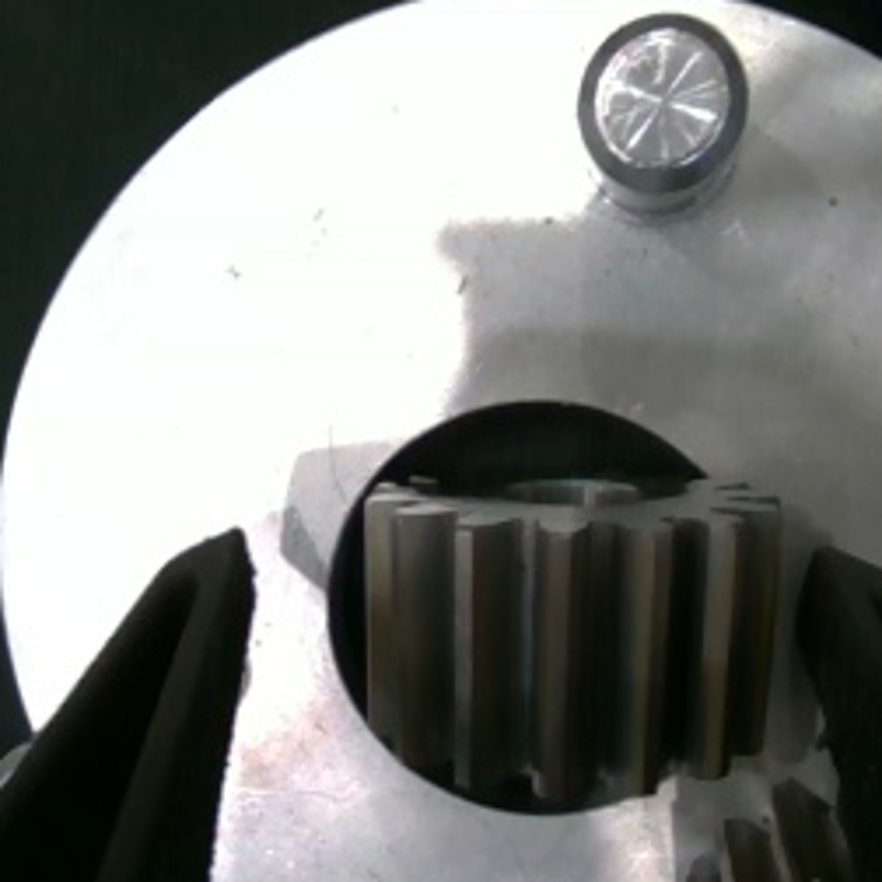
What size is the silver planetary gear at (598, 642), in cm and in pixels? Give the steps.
True size ≈ 4.1 cm
Endpoints: (369, 642), (771, 642)
Size in pixels = 771 - 369 = 402 px
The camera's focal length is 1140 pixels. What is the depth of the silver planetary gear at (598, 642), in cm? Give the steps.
Distance from the camera = focal length × true size / size in pixels = 1140 × 4.1 / 402 = 11.6 cm
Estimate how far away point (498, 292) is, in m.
0.119
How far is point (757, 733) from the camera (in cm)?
11.5
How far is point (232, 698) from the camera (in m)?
0.114
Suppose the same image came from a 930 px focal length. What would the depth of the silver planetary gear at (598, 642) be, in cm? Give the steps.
Distance from the camera = focal length × true size / size in pixels = 930 × 4.1 / 402 = 9.5 cm
